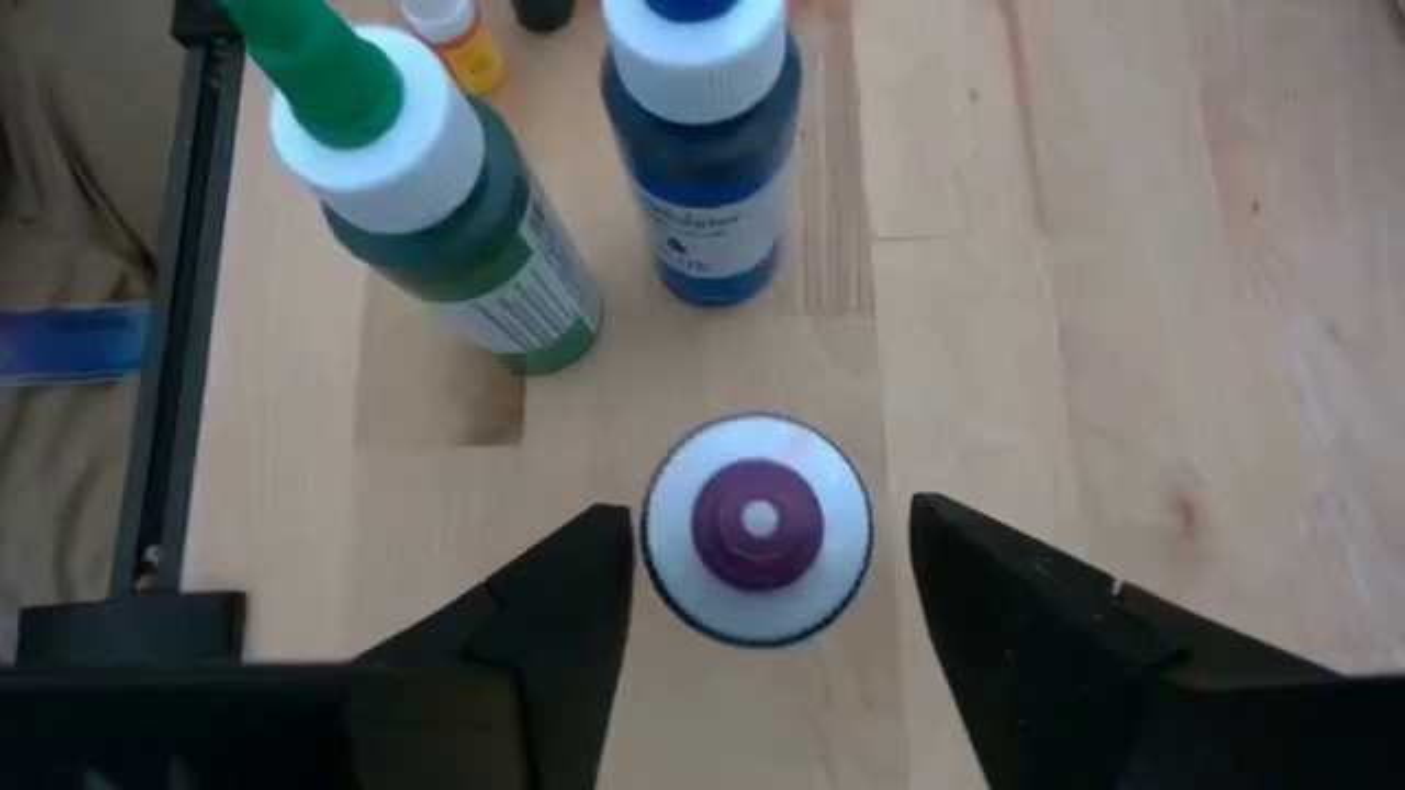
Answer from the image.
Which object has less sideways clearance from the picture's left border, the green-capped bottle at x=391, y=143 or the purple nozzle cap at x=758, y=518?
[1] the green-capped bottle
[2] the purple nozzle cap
1
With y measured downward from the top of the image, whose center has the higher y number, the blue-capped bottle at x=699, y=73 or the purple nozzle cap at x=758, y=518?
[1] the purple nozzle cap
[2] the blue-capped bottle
1
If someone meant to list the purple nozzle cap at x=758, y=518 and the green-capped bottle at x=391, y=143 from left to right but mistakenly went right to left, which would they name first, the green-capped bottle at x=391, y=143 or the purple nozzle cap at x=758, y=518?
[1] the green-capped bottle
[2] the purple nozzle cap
2
